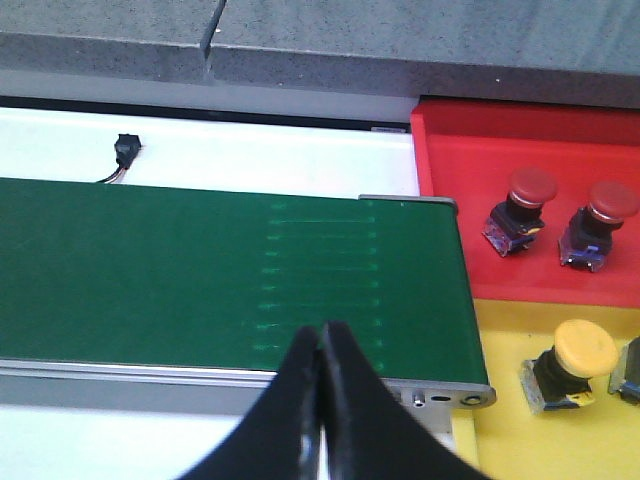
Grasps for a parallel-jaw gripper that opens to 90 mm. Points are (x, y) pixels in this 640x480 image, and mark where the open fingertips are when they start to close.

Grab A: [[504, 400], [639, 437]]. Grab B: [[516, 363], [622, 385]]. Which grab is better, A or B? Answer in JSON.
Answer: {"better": "B", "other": "misses"}

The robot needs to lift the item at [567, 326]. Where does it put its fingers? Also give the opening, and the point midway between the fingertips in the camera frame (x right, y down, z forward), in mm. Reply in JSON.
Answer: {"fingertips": [[529, 334], [608, 401]], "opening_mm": 59, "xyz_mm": [165, 91, 327]}

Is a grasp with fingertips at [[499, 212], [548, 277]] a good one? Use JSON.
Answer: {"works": false, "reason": "finger_hits_object"}

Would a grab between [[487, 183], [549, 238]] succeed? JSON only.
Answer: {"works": true}

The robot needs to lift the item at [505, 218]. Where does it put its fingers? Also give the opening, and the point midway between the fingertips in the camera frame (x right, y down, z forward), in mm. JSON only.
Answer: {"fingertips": [[487, 193], [556, 222]], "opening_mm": 59, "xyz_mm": [173, -17, 418]}

